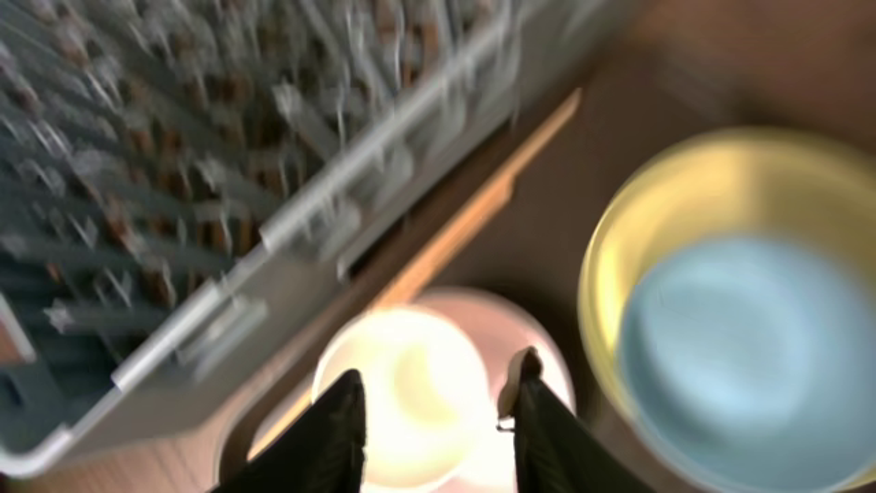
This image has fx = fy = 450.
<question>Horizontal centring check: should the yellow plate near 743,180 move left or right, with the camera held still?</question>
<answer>left</answer>
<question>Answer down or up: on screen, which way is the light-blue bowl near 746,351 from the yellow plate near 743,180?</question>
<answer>down</answer>
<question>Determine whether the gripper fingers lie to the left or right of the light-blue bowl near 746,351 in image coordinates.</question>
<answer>left</answer>
